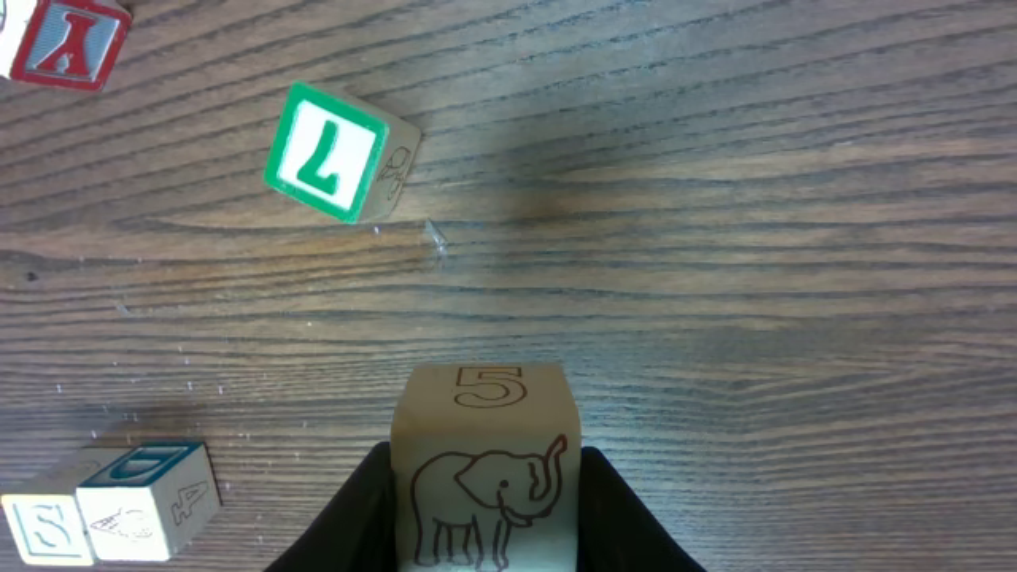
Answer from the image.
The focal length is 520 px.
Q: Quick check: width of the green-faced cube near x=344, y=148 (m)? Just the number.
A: 0.037
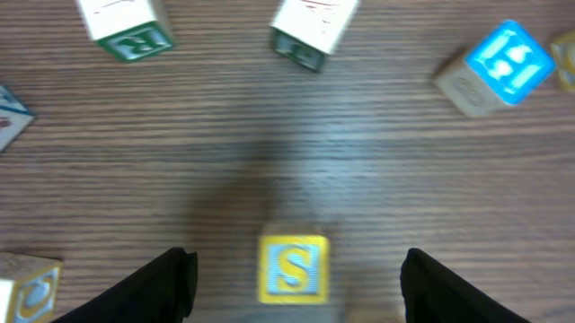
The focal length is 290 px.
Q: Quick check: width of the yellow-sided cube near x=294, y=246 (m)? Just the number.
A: 0.031
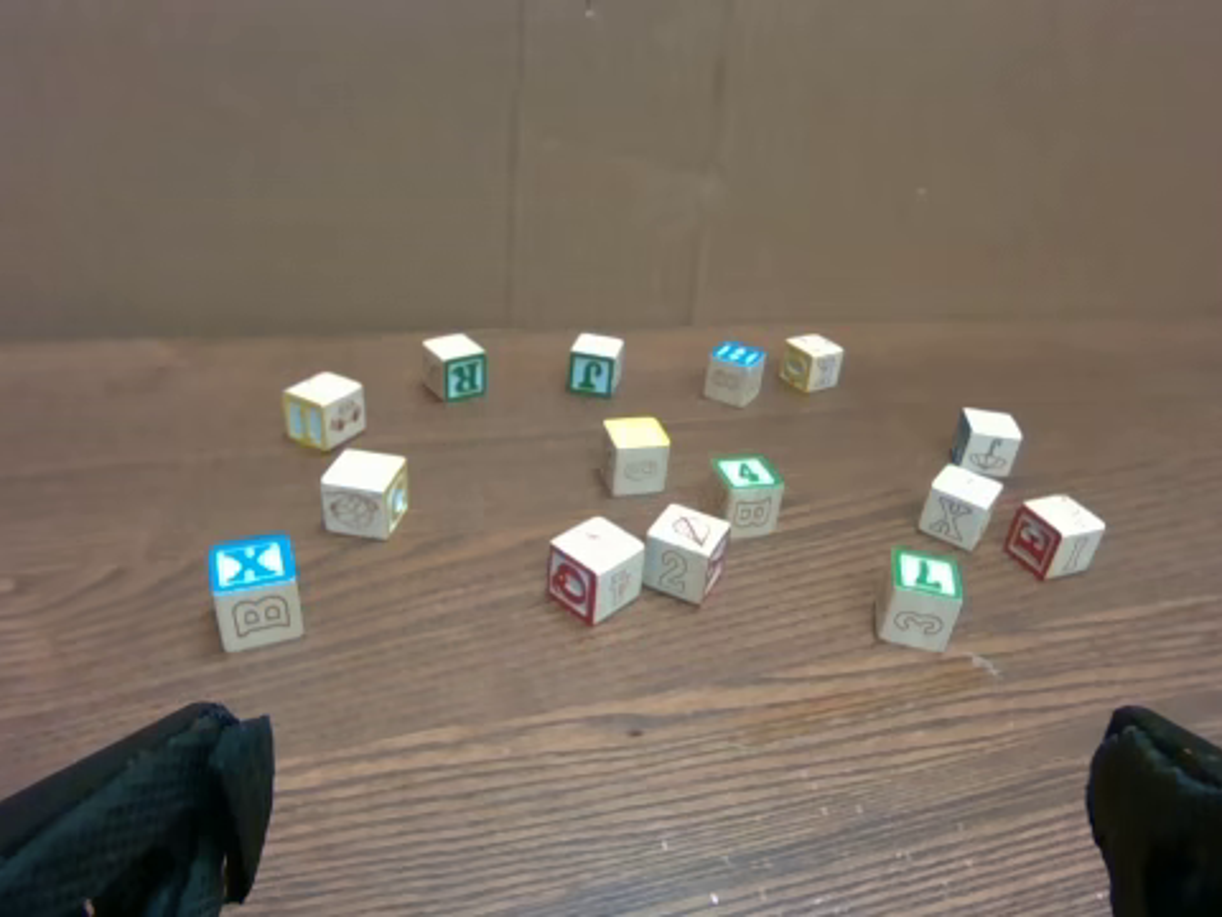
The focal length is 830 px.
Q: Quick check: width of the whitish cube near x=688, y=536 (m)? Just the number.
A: 0.034
